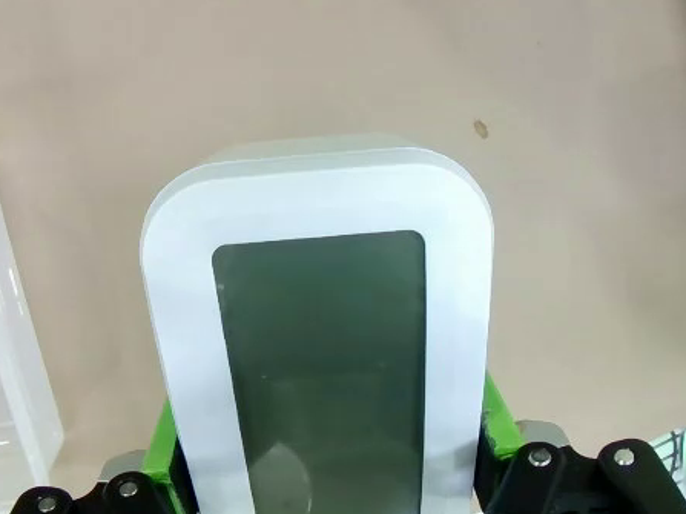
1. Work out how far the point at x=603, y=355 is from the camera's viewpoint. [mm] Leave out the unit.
497
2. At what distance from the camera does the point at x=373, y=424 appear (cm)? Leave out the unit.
12.1
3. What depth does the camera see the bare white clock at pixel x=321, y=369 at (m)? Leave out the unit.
0.115
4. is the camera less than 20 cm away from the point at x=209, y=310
yes
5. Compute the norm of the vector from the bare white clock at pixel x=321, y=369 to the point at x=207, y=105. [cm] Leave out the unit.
36.3
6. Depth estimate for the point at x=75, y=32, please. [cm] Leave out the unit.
40.8
